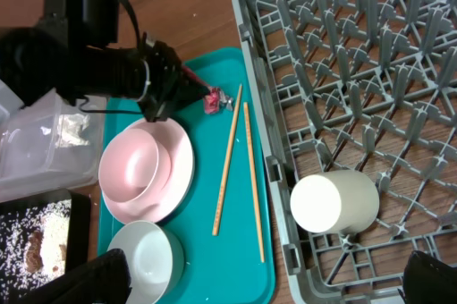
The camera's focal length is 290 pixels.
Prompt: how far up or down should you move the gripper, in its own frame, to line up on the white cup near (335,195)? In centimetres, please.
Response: Down 7.2 cm

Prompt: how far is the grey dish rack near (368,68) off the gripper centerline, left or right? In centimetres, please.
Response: Right 14.2 cm

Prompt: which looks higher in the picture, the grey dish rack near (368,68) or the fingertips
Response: The grey dish rack near (368,68)

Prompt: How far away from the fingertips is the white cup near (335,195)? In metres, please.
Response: 0.188 m

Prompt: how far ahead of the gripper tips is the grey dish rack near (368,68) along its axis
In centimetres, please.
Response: 35.1 cm

